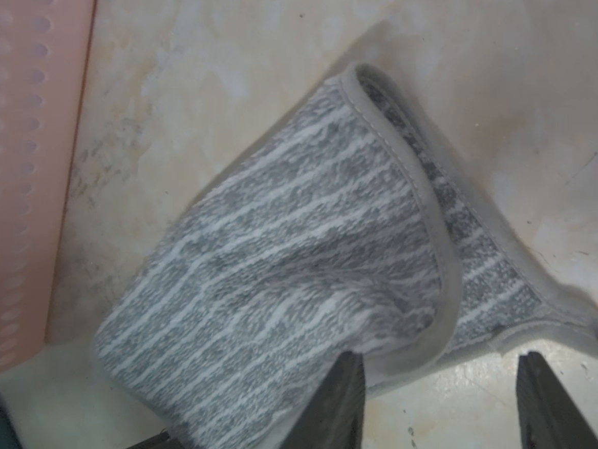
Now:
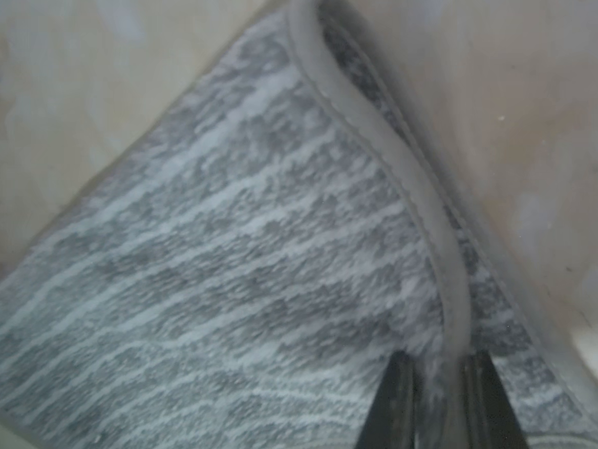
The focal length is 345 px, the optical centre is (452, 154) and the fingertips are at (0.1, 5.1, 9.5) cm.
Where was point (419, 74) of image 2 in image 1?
[425, 102]
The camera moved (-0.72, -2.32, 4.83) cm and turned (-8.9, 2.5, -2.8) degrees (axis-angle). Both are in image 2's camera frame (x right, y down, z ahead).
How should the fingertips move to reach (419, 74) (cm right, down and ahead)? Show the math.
In image 1: (425, 102)
Lens distortion: small
Without the rotation = (425, 102) rotated by (8.9, -2.5, 2.8) degrees = (413, 43)
Parallax in y = 43 - 74 = -31 px
Pixels from centre = 43 - 154 = -111 px
Depth = (focal length * move down - pixels from centre * move ahead) / parallax = (345 * (-2.32) - (-111) * 4.83) / (-31) = (-800.4 - (-536.13)) / (-31) = -264.27 / (-31) = 8.5 cm
Right of the camera: about -0.8 cm
Down from the camera: about -1.8 cm
From the fingertips = (right, down, depth) - fingertips = (-0.8, -1.8, 8.5) - (0.1, 5.1, 9.5) = (-0.9, -6.9, -1.0) cm
Between the fingers? no
